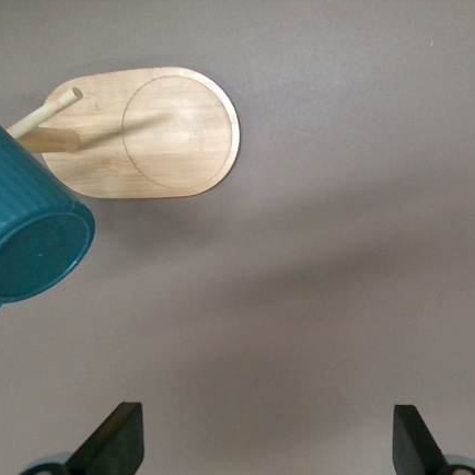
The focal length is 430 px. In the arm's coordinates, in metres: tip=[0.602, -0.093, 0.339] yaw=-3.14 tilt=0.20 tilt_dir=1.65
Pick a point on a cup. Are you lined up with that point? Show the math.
Cup: pixel (11, 217)
Where the gripper would land: (282, 223)
Error right in the image ≈ -0.140 m
Error up in the image ≈ 0.063 m
Image right, in the arm's axes = (cos(yaw), sin(yaw)) = (cos(-3.14), sin(-3.14)) = (-1.000, -0.002)
Image up, in the arm's axes = (-sin(yaw), cos(yaw)) = (0.002, -1.000)
Move = error right * image right + error up * image up = -0.140 * (-1.000, -0.002) + 0.063 * (0.002, -1.000) = (0.140, -0.063) m
Target = tip + move = (0.602, -0.093) + (0.140, -0.063) = (0.742, -0.156) m
Distance to move = sqrt(0.140^2 + (-0.063)^2) = 0.154 m
Lined up (within 0.02 m)? 0.154 >= 0.02, so no
